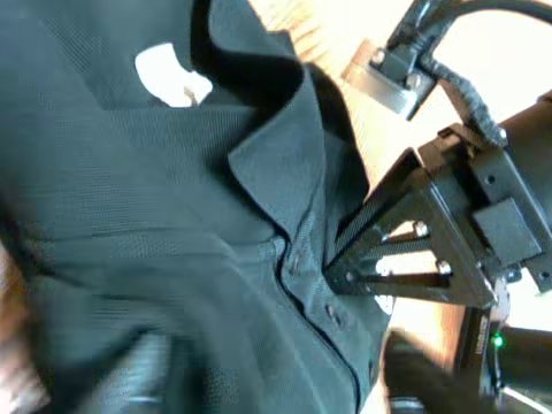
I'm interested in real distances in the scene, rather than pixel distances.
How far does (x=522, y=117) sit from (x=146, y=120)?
16.0 cm

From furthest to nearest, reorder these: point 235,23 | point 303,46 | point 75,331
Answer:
point 303,46 > point 235,23 > point 75,331

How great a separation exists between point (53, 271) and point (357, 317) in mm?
149

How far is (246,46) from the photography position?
0.569ft

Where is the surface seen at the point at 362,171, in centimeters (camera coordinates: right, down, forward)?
(5.2, -2.1, 22.6)

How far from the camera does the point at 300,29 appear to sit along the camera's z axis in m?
0.250

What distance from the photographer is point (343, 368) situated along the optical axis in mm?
181

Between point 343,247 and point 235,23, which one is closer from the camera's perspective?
point 235,23

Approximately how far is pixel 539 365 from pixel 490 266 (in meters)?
0.268

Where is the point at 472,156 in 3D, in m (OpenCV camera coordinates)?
(0.085, -0.022, 0.160)

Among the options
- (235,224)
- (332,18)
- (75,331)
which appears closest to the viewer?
(75,331)

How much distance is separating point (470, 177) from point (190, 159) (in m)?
0.114

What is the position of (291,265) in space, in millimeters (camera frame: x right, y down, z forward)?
(7, 26, 166)

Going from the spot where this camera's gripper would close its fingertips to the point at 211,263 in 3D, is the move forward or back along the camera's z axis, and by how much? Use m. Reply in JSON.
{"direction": "forward", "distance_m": 0.030}

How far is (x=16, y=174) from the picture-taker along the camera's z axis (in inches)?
4.00

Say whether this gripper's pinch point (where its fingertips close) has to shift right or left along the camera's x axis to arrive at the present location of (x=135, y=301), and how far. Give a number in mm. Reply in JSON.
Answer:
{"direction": "left", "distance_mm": 42}

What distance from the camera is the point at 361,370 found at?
19.1cm

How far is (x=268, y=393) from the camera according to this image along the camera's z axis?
13.2 cm

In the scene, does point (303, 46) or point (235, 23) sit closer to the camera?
point (235, 23)

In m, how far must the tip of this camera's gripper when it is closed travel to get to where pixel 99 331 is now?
0.054

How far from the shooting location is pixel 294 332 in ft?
0.541

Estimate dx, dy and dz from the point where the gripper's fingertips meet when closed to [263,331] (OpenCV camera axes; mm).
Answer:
(-4, 12, 41)

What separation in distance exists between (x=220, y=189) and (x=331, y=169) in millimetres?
85

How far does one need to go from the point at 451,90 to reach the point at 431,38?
0.024 meters

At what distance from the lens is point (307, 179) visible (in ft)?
0.537

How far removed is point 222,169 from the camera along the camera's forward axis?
0.144 meters

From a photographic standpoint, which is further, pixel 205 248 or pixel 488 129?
pixel 488 129
